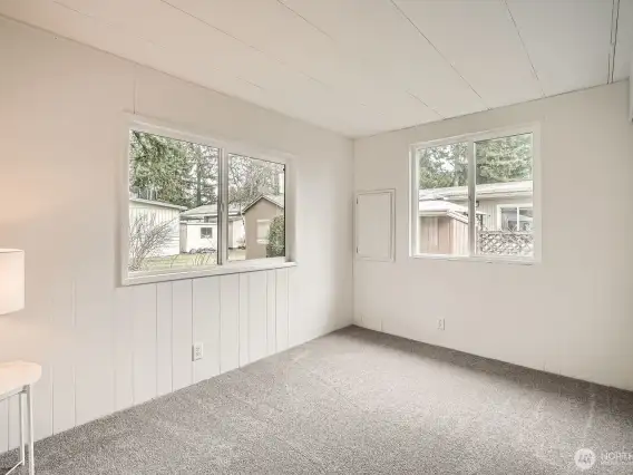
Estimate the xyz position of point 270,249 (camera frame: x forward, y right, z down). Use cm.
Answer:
(367, -47, 12)

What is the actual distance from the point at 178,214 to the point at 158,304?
2.39ft

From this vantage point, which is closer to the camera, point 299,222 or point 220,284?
point 220,284

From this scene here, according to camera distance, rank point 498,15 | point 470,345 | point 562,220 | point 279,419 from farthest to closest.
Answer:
point 470,345 > point 562,220 > point 279,419 > point 498,15

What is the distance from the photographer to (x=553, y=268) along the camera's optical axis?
3.04m

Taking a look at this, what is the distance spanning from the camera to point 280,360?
11.0 feet

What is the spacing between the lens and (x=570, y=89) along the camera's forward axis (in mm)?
2870

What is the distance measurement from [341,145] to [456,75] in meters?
1.84

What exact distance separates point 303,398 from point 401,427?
2.43 feet

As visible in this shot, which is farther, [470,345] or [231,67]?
[470,345]

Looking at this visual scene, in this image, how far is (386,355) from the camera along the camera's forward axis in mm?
3519

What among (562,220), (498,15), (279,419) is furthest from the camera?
(562,220)

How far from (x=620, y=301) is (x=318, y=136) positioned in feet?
10.2

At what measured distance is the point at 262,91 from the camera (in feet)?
9.82

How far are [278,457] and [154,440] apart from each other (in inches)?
29.7

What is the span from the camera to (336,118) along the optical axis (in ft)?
12.1

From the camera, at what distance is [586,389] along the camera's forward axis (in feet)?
8.94

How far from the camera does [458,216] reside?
3715 millimetres

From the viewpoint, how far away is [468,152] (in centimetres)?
362

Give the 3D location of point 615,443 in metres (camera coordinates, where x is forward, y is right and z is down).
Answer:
(2.05, 1.73, 1.19)

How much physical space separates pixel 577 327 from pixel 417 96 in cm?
234

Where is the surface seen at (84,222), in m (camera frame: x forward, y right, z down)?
(2.28, -1.47, -0.10)

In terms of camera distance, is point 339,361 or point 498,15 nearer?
point 498,15
